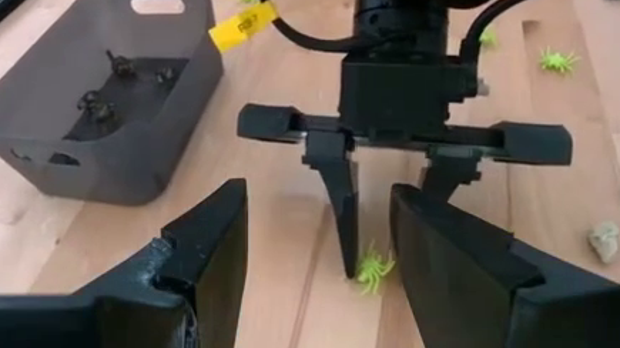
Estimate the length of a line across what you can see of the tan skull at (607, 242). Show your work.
True size ~ 1.8 cm
Edges: (599, 226), (614, 256)
Size in the image = sqrt((614 - 599)**2 + (256 - 226)**2) = 34 px
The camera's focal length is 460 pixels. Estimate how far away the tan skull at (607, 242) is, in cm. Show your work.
Distance from the camera = focal length * true size / size in the image = 460 * 1.8 / 34 = 24.4 cm
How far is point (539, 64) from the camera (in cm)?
38.2
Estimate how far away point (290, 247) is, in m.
0.30
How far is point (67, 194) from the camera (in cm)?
36.3
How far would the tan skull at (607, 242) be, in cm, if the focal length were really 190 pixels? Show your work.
Distance from the camera = focal length * true size / size in the image = 190 * 1.8 / 34 = 10.1 cm
